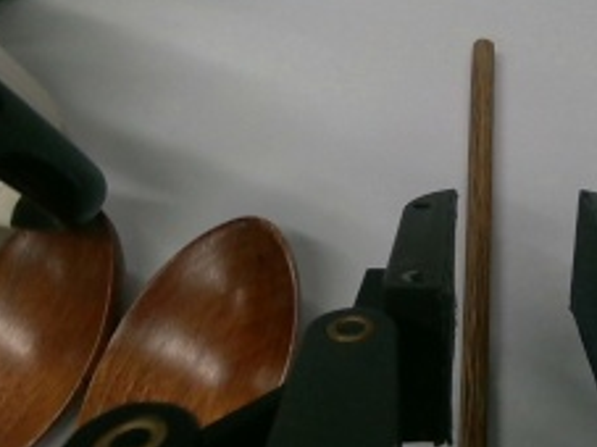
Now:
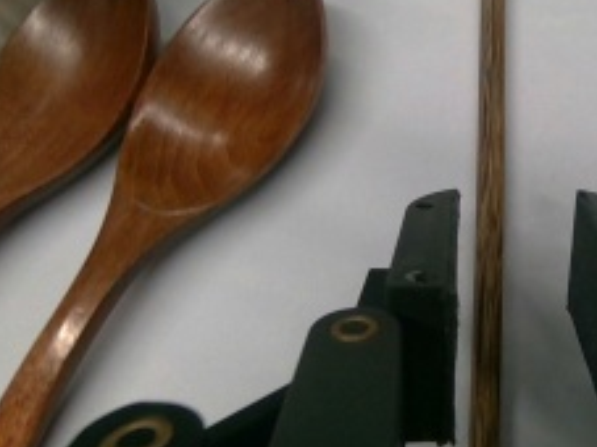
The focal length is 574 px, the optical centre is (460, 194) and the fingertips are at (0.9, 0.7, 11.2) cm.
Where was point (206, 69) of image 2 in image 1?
[172, 330]
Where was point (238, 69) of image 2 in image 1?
[205, 331]
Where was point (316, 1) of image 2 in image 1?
[286, 253]
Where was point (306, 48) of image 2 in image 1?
[281, 311]
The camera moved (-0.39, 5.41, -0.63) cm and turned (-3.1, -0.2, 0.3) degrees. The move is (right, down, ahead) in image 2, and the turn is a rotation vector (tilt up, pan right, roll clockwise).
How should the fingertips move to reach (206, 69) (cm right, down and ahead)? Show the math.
Match in image 1: (172, 330)
Lens distortion: small
Corrected for the turn = (172, 330) rotated by (3.1, 0.2, -0.3) degrees = (178, 299)
Disparity in y = 299 - 69 = 230 px
Pixels from centre = 299 - 194 = 105 px
Depth = (focal length * move down - pixels from centre * move ahead) / disparity = (574 * 5.41 - 105 * (-0.63)) / 230 = (3105.34 - (-66.15)) / 230 = 3171.49 / 230 = 13.8 cm
Right of the camera = (x - centre x) * depth / focal length = (206 - 460) * 13.8 / 574 = -6.1 cm
Down from the camera = (y - centre y) * depth / focal length = (69 - 194) * 13.8 / 574 = -3.0 cm
From the fingertips = (right, down, depth) - fingertips = (-6.1, -3.0, 13.8) - (0.9, 0.7, 11.2) = (-7.0, -3.7, 2.6) cm
Is that point where the fingertips would close? no
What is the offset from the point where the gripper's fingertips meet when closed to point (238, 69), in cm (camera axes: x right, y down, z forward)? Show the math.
Match in image 1: (205, 331)
Lens distortion: small
Corrected for the turn = (205, 331) rotated by (3.1, 0.2, -0.3) degrees = (211, 300)
Disparity in y = 300 - 69 = 231 px
Pixels from centre = 300 - 194 = 106 px
Depth = (focal length * move down - pixels from centre * move ahead) / disparity = (574 * 5.41 - 106 * (-0.63)) / 231 = (3105.34 - (-66.78)) / 231 = 3172.12 / 231 = 13.7 cm
Right of the camera = (x - centre x) * depth / focal length = (238 - 460) * 13.7 / 574 = -5.3 cm
Down from the camera = (y - centre y) * depth / focal length = (69 - 194) * 13.7 / 574 = -3.0 cm
From the fingertips = (right, down, depth) - fingertips = (-5.3, -3.0, 13.7) - (0.9, 0.7, 11.2) = (-6.2, -3.7, 2.5) cm
Is that point where the fingertips would close? no
